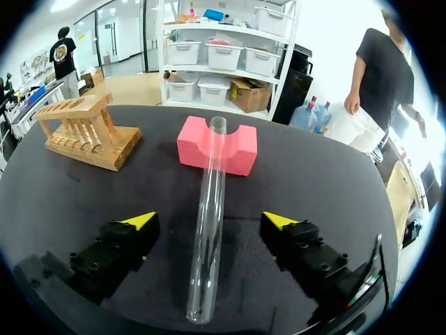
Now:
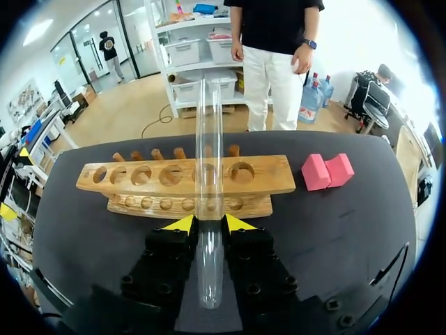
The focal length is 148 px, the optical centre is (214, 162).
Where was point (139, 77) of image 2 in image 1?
[146, 71]
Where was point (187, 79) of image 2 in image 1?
[183, 79]
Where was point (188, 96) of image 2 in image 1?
[179, 96]
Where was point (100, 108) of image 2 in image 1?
[103, 92]
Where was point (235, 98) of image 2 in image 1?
[225, 105]
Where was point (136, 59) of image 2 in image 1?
[148, 53]
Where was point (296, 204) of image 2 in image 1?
[151, 170]
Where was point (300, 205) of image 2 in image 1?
[155, 173]
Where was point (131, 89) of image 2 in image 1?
[137, 81]
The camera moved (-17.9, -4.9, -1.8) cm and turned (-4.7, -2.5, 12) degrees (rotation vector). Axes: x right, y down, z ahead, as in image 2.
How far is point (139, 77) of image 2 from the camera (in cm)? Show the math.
Same point in image 1: (146, 71)
Lens distortion: too large to triangulate
Depth ≈ 260.5 cm
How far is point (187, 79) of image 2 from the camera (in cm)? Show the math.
Same point in image 1: (183, 79)
Lens distortion: too large to triangulate
Depth ≈ 126.8 cm
